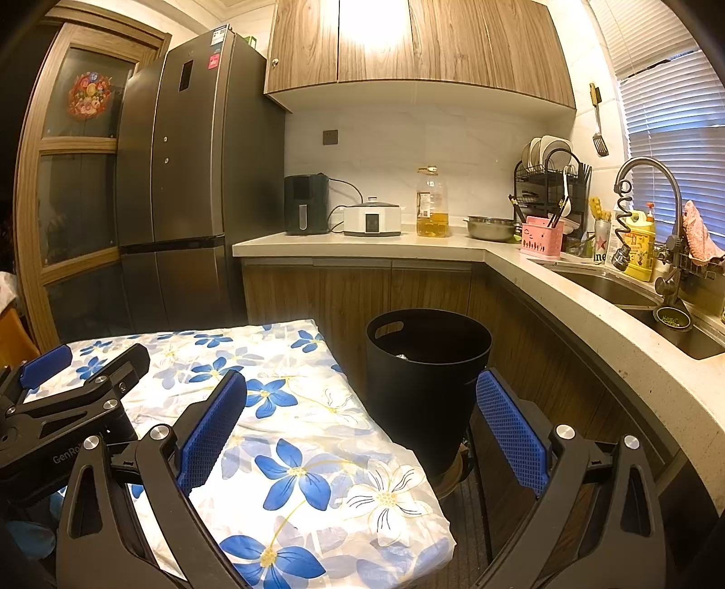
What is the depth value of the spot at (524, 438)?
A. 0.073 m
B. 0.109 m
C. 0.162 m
A.
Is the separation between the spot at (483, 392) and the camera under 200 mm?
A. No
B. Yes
B.
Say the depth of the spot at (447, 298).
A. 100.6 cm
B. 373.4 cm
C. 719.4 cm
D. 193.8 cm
A.
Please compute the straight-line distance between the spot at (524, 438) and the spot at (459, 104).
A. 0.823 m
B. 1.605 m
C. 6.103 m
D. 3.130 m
B.
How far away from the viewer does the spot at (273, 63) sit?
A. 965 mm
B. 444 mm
A.
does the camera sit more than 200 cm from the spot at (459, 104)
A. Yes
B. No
B.
